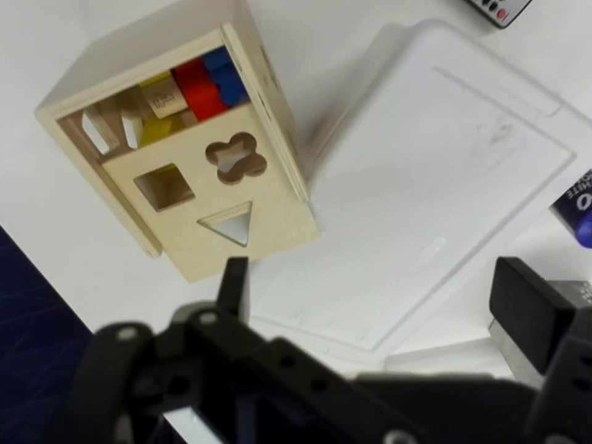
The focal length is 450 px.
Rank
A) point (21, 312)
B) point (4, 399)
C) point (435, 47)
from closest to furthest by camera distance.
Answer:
point (435, 47), point (21, 312), point (4, 399)

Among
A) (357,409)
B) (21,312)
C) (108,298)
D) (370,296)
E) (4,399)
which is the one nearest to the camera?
(357,409)

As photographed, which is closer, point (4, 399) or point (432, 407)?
point (432, 407)

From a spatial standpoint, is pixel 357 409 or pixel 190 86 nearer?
pixel 357 409

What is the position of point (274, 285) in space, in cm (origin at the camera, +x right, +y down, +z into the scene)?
(-2.0, 6.0, 43.1)

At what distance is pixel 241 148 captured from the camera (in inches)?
13.34

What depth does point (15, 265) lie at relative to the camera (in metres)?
1.536

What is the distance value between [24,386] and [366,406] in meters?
2.245

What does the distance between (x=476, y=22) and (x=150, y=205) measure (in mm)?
333

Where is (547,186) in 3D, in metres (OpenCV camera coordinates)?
(0.205, -0.029, 0.375)

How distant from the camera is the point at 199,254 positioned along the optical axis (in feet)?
1.255

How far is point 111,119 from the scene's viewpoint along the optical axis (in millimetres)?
336

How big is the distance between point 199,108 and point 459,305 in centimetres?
48.9

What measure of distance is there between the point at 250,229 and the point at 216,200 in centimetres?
4.0

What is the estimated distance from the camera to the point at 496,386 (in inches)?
3.74

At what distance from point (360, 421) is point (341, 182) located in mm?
294

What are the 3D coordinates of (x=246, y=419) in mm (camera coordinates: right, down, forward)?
(-11, 43, 98)

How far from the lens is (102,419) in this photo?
8.1cm

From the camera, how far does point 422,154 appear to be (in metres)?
0.348

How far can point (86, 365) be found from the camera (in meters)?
0.096

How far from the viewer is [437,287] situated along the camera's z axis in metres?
0.446

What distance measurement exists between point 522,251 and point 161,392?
1.938ft

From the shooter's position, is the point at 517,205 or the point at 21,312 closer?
the point at 517,205
